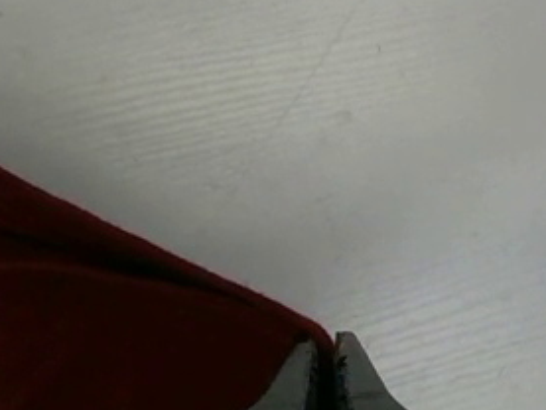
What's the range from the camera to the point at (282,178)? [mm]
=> 331 mm
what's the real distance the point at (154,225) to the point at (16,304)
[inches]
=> 2.5 in
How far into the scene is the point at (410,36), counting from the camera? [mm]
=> 332 mm
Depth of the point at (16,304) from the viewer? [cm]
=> 30.3 cm
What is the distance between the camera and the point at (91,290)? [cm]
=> 30.1 cm
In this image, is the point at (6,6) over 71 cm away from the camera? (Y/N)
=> N
